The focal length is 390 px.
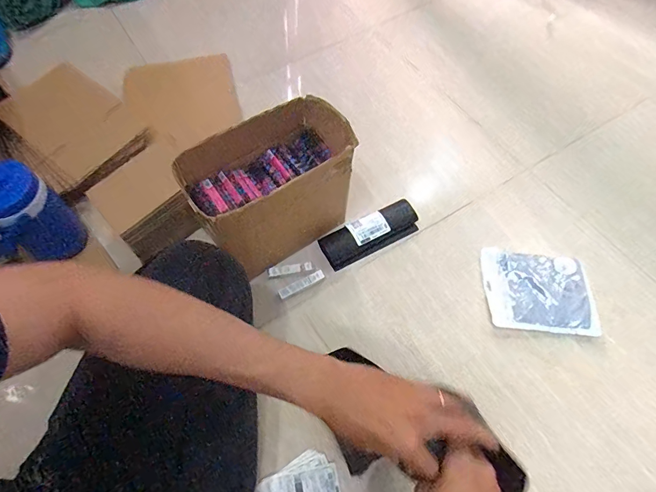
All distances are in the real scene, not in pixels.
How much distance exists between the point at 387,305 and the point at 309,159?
1.016 ft

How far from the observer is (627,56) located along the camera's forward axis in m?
1.110

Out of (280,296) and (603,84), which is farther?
(603,84)

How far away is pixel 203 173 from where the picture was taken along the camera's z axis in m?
0.692

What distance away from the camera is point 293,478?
1.966ft

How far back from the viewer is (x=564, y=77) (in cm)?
106.6

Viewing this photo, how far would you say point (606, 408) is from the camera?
0.671m

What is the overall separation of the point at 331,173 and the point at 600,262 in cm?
59.2

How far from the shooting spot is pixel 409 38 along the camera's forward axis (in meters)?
1.167

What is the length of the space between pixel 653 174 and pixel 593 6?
1.925ft

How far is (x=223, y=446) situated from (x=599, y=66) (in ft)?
4.166

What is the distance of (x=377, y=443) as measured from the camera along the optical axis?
0.409 m

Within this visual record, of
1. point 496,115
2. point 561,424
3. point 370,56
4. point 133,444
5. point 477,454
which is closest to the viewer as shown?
point 477,454

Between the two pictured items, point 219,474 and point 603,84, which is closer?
point 219,474

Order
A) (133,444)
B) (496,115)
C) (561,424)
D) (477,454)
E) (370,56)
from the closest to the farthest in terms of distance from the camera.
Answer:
(477,454) < (133,444) < (561,424) < (496,115) < (370,56)

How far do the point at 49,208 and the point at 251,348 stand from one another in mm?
516

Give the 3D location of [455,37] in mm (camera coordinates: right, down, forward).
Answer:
(364, -598, 1156)

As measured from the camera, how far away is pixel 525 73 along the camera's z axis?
3.554 ft

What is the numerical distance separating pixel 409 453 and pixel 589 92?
3.429 ft

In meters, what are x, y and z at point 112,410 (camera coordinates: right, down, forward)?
(-0.276, 0.210, 0.486)

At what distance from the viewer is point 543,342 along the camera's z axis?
717 millimetres

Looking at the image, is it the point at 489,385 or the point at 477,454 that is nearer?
the point at 477,454

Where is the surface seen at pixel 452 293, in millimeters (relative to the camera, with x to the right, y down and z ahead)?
(233, 90, 763)
